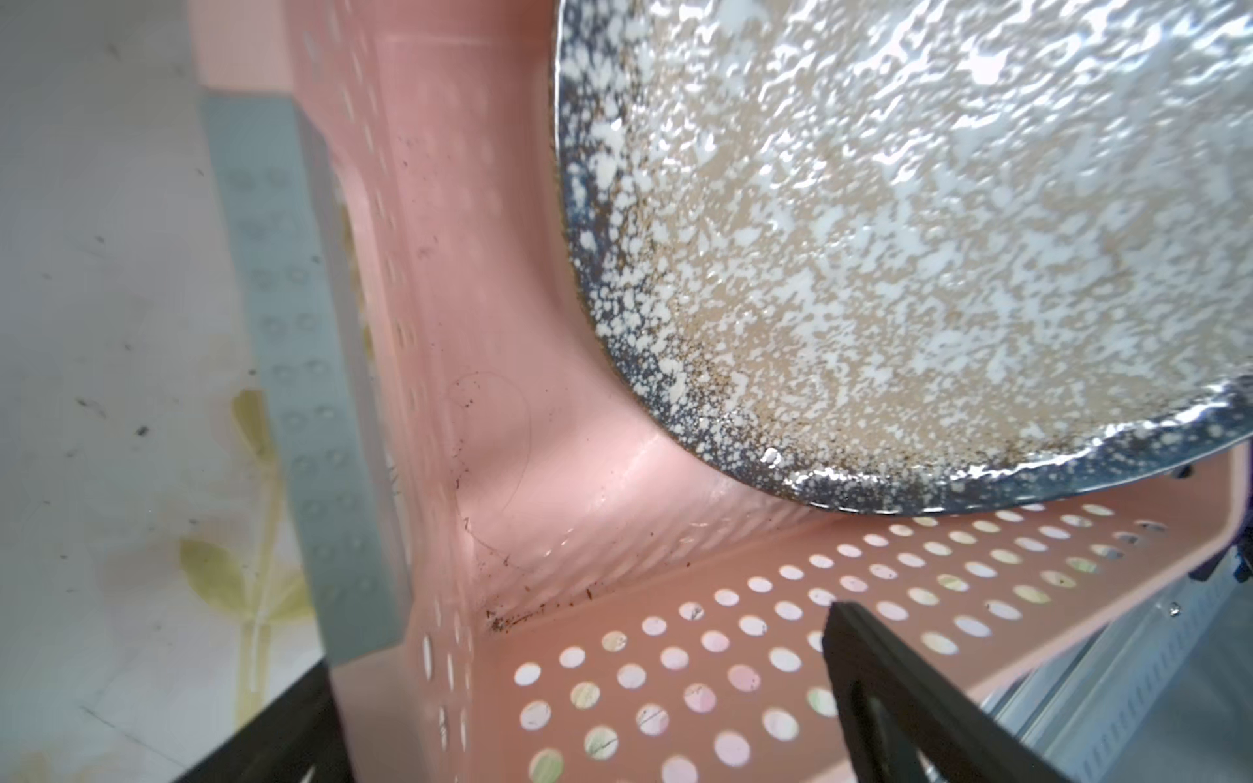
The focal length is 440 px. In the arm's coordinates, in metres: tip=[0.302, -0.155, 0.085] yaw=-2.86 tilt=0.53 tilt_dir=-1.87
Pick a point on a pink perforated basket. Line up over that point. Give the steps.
Pink perforated basket: at (624, 591)
Spot straight below the gripper: (560, 523)
Gap right in the picture ≈ 0.024 m
Gap up in the picture ≈ -0.027 m
Picture right, in the arm's axes = (cos(yaw), sin(yaw)) = (cos(-2.86), sin(-2.86)) = (-0.961, -0.278)
Picture up, in the arm's axes = (-sin(yaw), cos(yaw)) = (0.278, -0.961)
Move = gap right × picture right + gap up × picture up = 0.024 × (-0.961, -0.278) + (-0.027) × (0.278, -0.961) = (-0.031, 0.019) m
Goal = tip + move = (0.302, -0.155) + (-0.031, 0.019) = (0.271, -0.136) m
Distance to move = √((-0.031)² + 0.019²) = 0.036 m
Lined up to begin with (within 0.02 m)? 0.036 ≥ 0.02, so no
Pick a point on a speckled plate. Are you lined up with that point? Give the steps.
Speckled plate: at (1033, 142)
Spot straight below the gripper: (560, 523)
Gap right in the picture ≈ 0.130 m
Gap up in the picture ≈ 0.115 m
Picture right, in the arm's axes = (cos(yaw), sin(yaw)) = (cos(-2.86), sin(-2.86)) = (-0.961, -0.278)
Picture up, in the arm's axes = (-sin(yaw), cos(yaw)) = (0.278, -0.961)
Move = gap right × picture right + gap up × picture up = 0.130 × (-0.961, -0.278) + 0.115 × (0.278, -0.961) = (-0.093, -0.147) m
Goal = tip + move = (0.302, -0.155) + (-0.093, -0.147) = (0.209, -0.302) m
Distance to move = √((-0.093)² + (-0.147)²) = 0.174 m
Lined up (within 0.02 m)? 0.174 ≥ 0.02, so no
